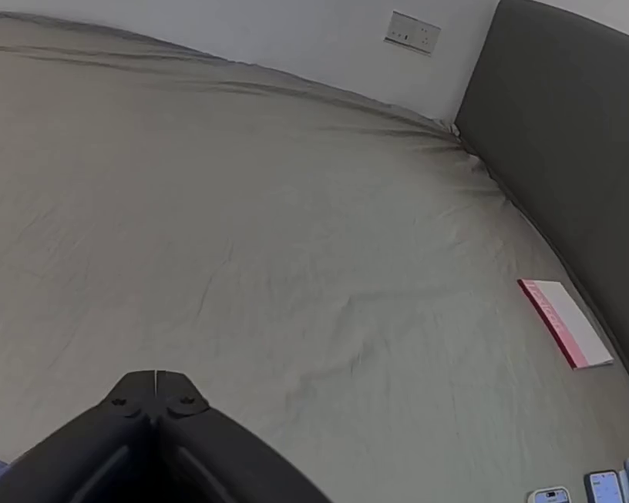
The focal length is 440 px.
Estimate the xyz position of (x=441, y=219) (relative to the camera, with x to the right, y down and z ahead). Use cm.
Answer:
(25.9, -5.7, 88.1)

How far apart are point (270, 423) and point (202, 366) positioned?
8.8 centimetres

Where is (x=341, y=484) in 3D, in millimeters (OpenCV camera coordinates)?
(40, 217, 385)

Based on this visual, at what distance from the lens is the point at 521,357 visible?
0.64m

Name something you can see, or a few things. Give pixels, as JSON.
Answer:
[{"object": "pink-edged booklet", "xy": [565, 326]}]

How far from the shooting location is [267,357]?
18.19 inches

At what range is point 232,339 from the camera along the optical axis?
1.509 ft

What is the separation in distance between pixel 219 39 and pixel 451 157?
78.4 cm

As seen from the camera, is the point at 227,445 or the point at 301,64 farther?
the point at 301,64

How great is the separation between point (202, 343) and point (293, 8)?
44.69 inches

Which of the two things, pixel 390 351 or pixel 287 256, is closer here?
pixel 390 351

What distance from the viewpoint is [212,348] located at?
0.44 metres

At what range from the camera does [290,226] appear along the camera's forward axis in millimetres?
663

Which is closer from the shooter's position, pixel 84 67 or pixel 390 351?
pixel 390 351

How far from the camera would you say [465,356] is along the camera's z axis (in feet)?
1.94

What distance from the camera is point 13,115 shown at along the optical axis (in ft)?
2.02

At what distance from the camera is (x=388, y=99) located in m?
1.45

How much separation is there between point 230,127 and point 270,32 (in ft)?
1.86
